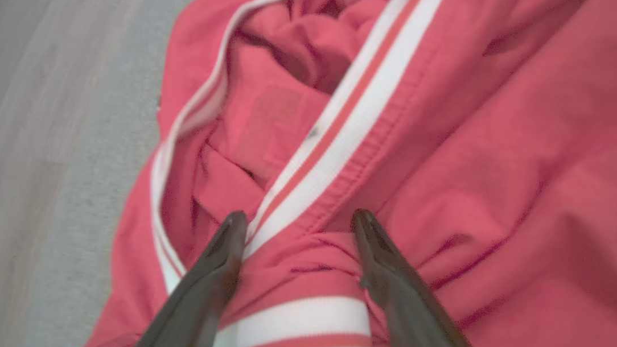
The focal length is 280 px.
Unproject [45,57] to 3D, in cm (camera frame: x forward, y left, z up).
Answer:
(74.4, 73.0, 32.6)

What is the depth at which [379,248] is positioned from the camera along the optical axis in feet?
0.272

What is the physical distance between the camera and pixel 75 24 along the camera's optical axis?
77.0cm

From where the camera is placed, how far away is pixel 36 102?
2.285ft

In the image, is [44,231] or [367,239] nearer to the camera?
[367,239]

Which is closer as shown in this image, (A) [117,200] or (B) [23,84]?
(A) [117,200]

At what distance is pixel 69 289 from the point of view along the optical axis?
0.529 m

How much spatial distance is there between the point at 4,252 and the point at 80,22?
2.102ft

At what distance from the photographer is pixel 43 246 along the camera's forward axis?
1.855ft

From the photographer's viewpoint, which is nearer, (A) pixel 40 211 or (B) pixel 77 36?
(A) pixel 40 211

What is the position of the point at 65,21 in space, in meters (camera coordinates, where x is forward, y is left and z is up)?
(0.779, 0.697, 0.440)

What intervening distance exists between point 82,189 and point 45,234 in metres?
0.127

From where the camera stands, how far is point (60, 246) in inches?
22.13

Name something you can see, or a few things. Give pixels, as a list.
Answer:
- garment (504, 179)

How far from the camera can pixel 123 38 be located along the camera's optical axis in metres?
0.725

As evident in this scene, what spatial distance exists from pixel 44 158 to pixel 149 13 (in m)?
0.454

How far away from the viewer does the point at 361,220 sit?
9.4cm

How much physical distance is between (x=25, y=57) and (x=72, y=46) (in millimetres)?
163
